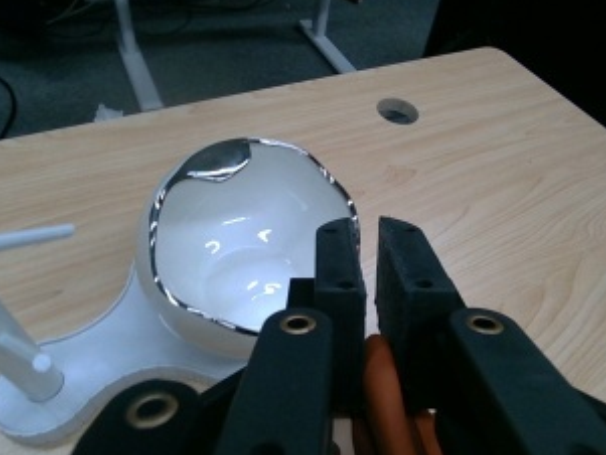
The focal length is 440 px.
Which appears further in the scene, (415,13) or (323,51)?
(415,13)

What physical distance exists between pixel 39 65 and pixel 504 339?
1.78m

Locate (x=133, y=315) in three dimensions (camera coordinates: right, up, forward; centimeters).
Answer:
(-11.3, -5.9, 29.5)

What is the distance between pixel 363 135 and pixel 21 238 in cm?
34.6

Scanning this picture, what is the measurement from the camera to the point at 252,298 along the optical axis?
309 millimetres

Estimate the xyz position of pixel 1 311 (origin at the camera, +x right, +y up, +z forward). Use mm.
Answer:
(-134, -37, 198)

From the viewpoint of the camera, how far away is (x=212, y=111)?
458 mm

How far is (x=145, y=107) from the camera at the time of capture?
1371mm

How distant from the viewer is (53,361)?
271mm

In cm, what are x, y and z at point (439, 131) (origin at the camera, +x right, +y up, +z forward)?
(15.6, 10.9, 48.9)

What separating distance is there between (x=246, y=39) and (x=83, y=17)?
0.62 metres

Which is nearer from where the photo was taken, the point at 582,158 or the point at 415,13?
the point at 582,158

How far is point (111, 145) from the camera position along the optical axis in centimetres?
40.8

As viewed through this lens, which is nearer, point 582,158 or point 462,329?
point 462,329

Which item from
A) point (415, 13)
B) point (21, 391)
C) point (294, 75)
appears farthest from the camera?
point (415, 13)

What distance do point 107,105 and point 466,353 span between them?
154.4 centimetres

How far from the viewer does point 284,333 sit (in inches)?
2.72

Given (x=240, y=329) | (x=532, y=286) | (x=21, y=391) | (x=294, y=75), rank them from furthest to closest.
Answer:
(x=294, y=75)
(x=532, y=286)
(x=21, y=391)
(x=240, y=329)

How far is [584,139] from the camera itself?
1.702ft

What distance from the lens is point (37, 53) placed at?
1.53 m

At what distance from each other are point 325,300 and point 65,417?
0.24m

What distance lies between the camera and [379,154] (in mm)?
450

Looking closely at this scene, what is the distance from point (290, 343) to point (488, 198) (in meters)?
0.41
